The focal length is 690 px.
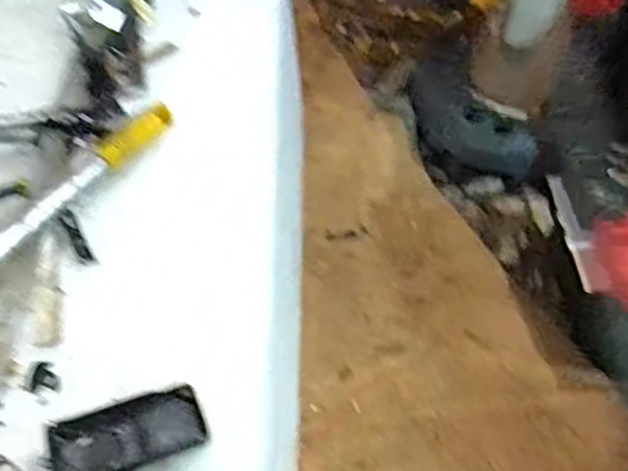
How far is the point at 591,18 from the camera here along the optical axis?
1104 millimetres

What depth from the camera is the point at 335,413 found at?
863mm

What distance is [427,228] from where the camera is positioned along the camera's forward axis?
1.14 meters

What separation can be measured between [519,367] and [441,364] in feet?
0.32

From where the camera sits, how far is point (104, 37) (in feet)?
2.92

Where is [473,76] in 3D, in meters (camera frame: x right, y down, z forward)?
(0.259, -0.266, 1.263)

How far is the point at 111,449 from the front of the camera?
1.604ft

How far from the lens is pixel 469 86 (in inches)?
49.75

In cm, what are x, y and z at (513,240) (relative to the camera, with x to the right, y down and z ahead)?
(30.1, 1.1, 115.1)

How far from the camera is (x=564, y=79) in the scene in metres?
1.15

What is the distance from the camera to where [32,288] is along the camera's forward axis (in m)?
0.61

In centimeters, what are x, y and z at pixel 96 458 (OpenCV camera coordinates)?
(-16.1, 16.6, 48.3)

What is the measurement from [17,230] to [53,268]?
4.9cm

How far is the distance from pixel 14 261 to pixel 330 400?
44.0 centimetres

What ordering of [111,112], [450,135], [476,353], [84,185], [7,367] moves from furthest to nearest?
[450,135] > [476,353] > [111,112] > [84,185] > [7,367]

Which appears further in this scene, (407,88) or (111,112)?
(407,88)

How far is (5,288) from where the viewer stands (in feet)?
1.94

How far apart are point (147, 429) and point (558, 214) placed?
0.68m

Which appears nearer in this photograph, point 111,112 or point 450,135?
point 111,112

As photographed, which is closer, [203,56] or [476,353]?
[203,56]

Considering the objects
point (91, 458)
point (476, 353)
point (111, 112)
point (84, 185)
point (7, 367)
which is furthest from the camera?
point (476, 353)

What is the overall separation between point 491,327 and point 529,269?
0.458 feet

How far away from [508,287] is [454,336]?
131 millimetres
